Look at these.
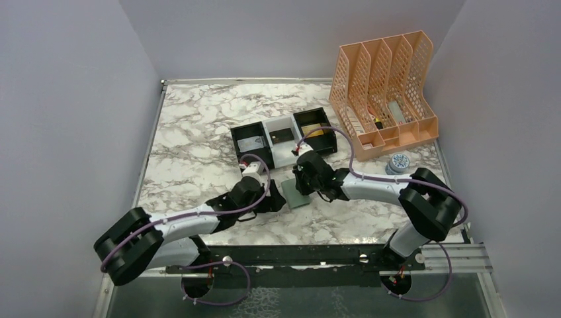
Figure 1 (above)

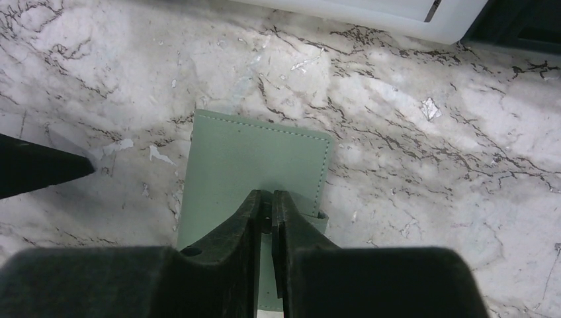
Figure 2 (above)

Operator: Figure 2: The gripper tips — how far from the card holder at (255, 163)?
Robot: 19 mm
